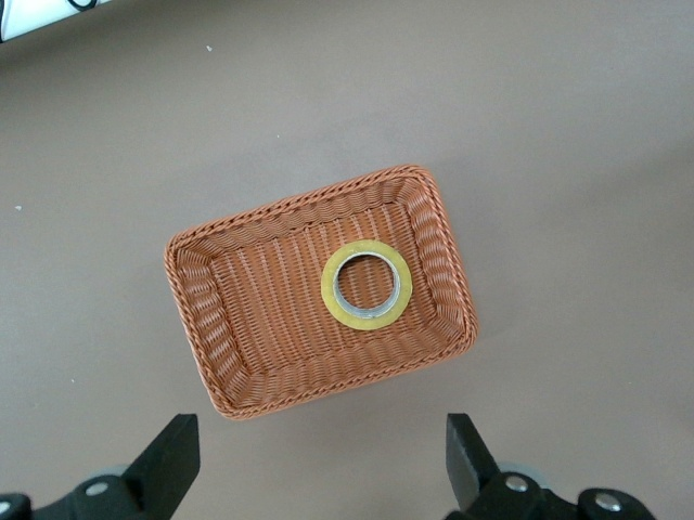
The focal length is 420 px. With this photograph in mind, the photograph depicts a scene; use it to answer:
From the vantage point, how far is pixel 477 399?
57.9 centimetres

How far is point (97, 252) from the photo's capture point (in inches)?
22.10

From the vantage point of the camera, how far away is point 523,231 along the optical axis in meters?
0.57

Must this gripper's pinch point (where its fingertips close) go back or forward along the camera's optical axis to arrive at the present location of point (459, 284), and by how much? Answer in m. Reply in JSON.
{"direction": "forward", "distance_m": 0.342}

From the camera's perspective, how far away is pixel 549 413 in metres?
0.58

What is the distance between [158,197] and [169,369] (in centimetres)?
23.4

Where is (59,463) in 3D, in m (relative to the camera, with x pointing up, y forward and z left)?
(-0.273, 0.573, 0.400)

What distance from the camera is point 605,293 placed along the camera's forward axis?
575 mm

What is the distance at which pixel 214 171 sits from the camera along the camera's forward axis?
559 millimetres

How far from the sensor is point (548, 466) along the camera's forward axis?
1.918 feet

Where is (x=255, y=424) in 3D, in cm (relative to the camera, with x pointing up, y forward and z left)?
(-21.9, 57.5, 13.0)

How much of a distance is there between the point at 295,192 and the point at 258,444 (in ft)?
1.15

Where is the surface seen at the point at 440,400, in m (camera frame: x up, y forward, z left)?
(-0.187, 0.578, -0.125)

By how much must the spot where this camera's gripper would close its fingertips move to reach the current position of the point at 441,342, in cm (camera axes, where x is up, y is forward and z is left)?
(-3.5, 35.7, -12.4)

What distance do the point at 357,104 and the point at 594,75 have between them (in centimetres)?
32.3

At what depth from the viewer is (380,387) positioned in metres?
0.58

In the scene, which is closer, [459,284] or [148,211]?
[459,284]

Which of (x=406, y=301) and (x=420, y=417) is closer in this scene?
(x=406, y=301)

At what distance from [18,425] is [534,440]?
2.328ft

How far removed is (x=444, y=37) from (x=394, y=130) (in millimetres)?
141

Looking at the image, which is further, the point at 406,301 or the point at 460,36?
the point at 460,36

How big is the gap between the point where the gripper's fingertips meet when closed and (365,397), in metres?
0.43

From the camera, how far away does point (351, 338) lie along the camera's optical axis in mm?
568

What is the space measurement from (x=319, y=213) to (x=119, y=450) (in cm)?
42.6

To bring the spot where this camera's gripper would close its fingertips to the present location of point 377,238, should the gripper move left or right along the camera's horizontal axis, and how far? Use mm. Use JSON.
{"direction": "right", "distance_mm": 47}
